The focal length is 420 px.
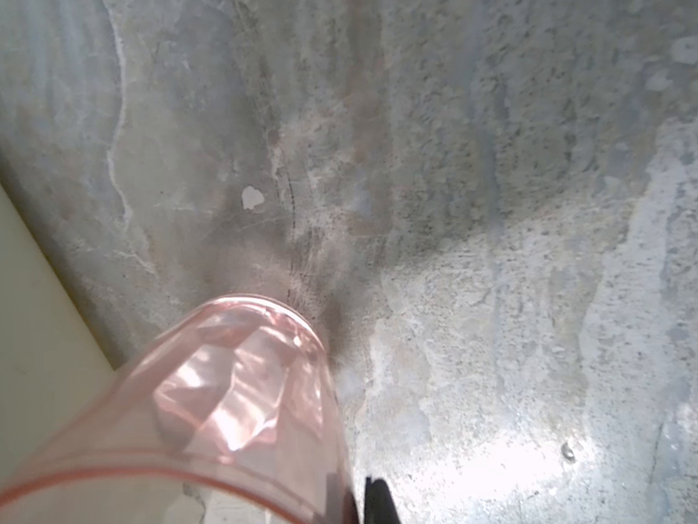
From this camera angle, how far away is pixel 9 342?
14.2 cm

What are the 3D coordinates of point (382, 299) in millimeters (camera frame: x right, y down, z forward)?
(11, 11, 136)

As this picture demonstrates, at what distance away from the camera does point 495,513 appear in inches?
5.62

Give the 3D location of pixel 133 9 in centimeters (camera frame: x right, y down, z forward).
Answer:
(-7.1, -7.8, 13.9)

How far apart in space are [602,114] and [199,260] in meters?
0.13

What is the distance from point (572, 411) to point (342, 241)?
0.08 meters

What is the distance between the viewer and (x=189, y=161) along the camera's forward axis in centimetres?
14.7

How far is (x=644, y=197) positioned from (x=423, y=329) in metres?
0.07

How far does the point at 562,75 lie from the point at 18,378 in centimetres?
18.4

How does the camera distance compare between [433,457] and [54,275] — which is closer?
[433,457]

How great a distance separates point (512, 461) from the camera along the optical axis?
136 mm

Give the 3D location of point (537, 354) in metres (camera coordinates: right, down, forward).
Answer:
(0.056, 0.025, 0.125)

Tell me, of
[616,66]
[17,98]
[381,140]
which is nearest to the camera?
[616,66]

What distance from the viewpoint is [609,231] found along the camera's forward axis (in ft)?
0.36

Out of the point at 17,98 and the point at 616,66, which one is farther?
the point at 17,98

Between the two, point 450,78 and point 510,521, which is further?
point 510,521

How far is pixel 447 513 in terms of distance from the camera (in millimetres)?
149

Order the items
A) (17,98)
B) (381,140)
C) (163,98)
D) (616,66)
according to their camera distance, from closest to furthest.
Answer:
(616,66) → (381,140) → (163,98) → (17,98)

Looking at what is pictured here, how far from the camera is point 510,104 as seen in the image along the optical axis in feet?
0.36

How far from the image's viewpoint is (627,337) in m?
0.12

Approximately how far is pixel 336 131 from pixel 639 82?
0.256 feet

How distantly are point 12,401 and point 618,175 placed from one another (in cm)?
18.9

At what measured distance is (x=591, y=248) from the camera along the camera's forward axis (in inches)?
4.46
